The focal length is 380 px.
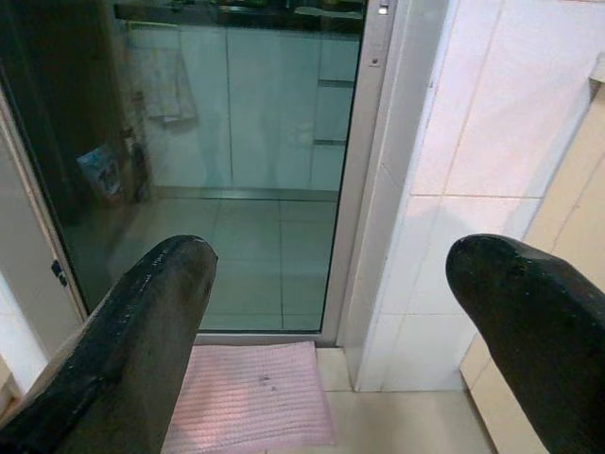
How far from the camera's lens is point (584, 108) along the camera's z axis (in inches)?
19.49

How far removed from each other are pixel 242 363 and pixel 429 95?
2.277ft

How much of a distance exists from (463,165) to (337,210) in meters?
0.28

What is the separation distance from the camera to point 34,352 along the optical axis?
770 mm

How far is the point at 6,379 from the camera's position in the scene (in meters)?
0.77

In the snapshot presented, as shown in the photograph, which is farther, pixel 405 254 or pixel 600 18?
pixel 405 254

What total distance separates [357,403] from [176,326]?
0.84 metres

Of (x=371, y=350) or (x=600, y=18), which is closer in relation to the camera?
(x=600, y=18)

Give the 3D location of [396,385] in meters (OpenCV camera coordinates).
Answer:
(0.209, 0.359, 0.835)

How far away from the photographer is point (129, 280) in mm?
72

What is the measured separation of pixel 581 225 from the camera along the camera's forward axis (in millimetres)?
503

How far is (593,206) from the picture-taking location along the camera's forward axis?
1.597 ft

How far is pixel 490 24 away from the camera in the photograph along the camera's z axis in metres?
0.44

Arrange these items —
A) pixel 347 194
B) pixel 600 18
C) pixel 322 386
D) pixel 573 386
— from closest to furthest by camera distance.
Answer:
pixel 573 386 → pixel 600 18 → pixel 347 194 → pixel 322 386

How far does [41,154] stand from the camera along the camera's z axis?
711 millimetres

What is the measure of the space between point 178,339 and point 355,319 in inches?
30.54

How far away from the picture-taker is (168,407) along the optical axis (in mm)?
74

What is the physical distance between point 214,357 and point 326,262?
34.5 cm

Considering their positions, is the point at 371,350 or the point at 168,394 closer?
the point at 168,394

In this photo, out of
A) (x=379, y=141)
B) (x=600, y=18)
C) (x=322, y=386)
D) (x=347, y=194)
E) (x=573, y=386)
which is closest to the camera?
(x=573, y=386)

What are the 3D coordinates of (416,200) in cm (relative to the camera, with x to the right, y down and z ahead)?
(17.0, -3.3, 56.4)

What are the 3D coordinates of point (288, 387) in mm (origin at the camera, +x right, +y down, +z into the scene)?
(-30, 363, 835)

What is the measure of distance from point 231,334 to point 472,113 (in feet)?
2.34
